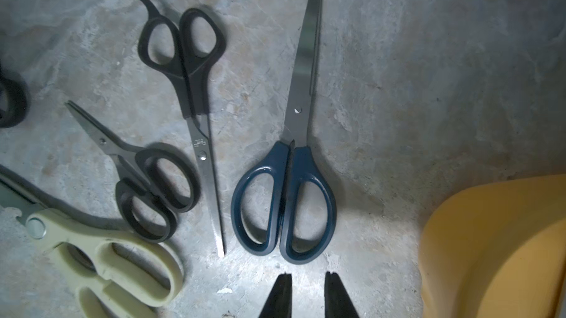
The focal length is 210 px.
Which way and how far, horizontally and vertically, to line the fingers up with the long black scissors at (187, 68) in centimeters? No need to be exact. Answer in JSON. Positive means right and down.
Answer: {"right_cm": -8, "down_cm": -8}
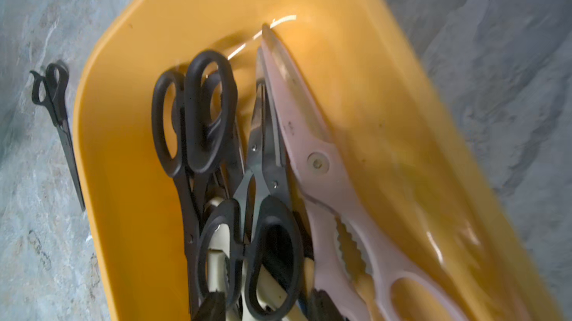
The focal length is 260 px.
Which way and how far, horizontally and vertically, to line the fingers up with the long black scissors at (207, 138) in centimeters? No need to be exact. Answer in JSON. Use signs: + is right and down.
Answer: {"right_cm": -3, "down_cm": -3}
